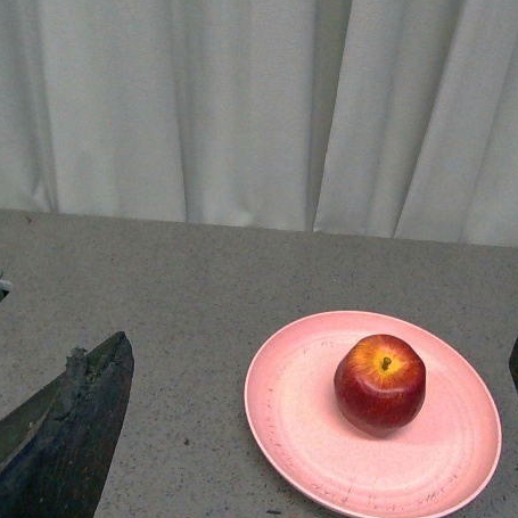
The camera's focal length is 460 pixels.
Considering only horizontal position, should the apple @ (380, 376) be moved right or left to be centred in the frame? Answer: Left.
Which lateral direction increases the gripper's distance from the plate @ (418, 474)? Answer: Left.
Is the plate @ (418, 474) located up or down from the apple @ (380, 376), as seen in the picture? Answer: Down.
